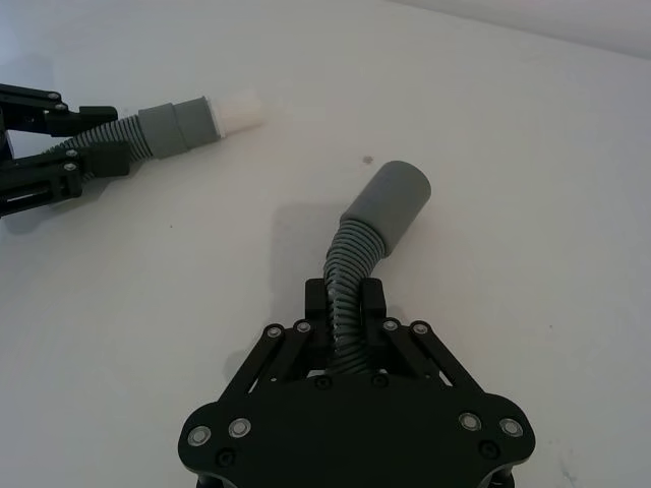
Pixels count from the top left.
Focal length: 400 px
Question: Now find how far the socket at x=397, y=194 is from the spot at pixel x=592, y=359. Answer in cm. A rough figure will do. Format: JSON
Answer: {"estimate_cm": 10}

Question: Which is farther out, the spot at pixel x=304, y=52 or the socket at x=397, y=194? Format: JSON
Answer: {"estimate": "spot at pixel x=304, y=52"}

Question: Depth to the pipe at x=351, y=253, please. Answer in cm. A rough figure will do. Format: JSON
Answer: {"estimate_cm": 17}

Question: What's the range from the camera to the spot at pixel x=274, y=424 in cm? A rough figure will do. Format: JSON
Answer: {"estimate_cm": 10}

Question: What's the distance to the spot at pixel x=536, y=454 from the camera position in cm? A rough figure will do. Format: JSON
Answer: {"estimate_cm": 14}

